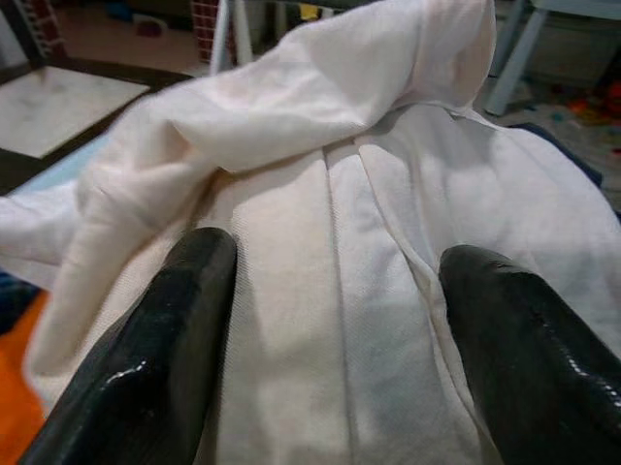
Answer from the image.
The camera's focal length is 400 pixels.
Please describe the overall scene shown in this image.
A cream-white piece of cloth with visible seams and folds fills most of the view, with two dark gripper fingers positioned over it. A patch of bright orange is visible at the left edge. The background is blurred and shows pale furniture legs, a patterned reddish area and scattered colorful items on the floor.

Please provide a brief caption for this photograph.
Pale fabric between black gripper fingers

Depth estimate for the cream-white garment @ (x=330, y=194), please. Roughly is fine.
11 cm

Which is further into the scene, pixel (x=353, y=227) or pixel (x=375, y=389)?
Pixel (x=353, y=227)

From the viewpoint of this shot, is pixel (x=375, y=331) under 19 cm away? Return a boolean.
True

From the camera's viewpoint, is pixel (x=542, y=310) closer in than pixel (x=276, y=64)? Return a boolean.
True

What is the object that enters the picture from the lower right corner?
It is a glossy black finger of the gripper.

